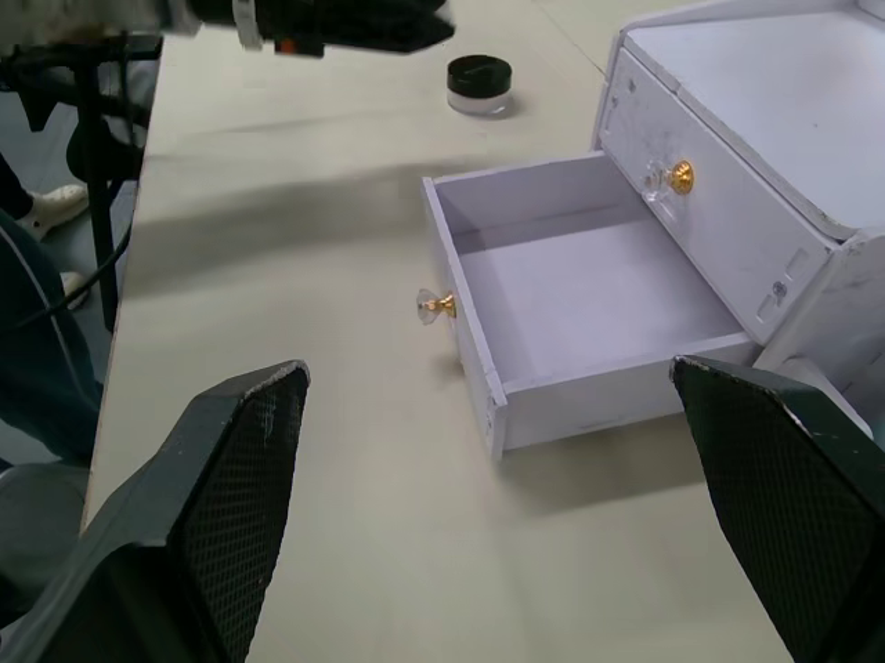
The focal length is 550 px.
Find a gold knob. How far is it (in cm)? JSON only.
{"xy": [683, 173], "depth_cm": 23.5}
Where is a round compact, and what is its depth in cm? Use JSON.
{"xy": [480, 79], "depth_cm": 44.5}
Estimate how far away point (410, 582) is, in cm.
22.0
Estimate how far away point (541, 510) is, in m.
0.24
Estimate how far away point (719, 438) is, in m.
0.09
